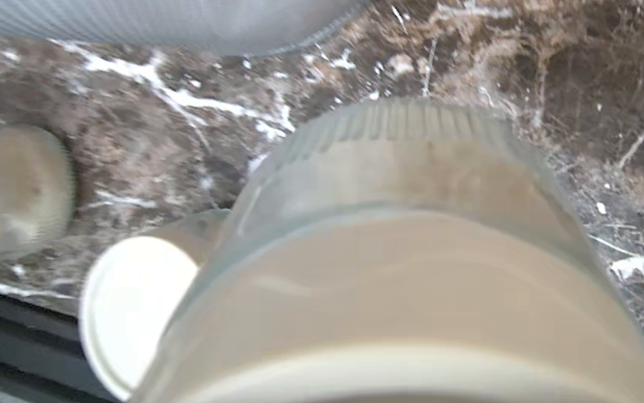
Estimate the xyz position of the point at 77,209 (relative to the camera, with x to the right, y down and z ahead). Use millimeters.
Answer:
(-163, 1, 390)

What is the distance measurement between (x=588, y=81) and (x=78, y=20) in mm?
228

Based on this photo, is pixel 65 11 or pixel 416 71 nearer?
pixel 65 11

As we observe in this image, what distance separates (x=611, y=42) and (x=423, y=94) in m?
0.10

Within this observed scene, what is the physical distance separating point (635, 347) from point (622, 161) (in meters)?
0.22

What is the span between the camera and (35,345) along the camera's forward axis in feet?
1.37

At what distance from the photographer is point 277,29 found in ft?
0.83

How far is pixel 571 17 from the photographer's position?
0.24 meters

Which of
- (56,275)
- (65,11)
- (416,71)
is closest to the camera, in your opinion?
(65,11)

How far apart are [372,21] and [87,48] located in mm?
205

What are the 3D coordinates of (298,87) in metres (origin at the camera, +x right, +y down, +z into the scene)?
(-0.013, -0.066, 0.312)

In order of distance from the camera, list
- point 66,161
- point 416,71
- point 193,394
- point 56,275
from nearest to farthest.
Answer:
1. point 193,394
2. point 416,71
3. point 66,161
4. point 56,275

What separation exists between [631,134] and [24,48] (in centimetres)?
40.5

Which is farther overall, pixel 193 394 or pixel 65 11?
pixel 65 11

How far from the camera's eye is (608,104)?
0.797ft

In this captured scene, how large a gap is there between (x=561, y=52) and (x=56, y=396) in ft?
1.30

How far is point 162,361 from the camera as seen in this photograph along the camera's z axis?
0.225 feet

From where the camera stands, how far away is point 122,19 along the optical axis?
180 mm

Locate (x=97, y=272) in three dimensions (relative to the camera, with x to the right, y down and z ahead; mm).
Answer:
(-109, 30, 288)

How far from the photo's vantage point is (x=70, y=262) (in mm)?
398

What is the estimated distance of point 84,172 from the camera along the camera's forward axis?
1.260ft

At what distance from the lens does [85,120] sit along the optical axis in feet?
1.24
